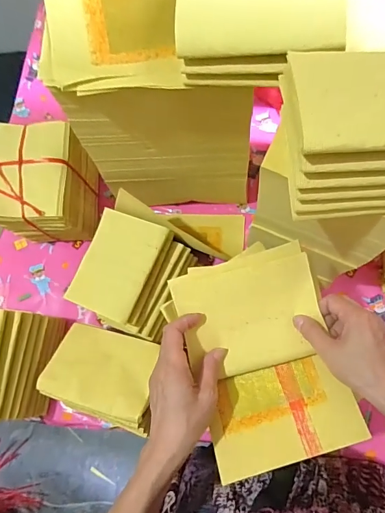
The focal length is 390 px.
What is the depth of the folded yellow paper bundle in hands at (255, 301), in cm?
44.2
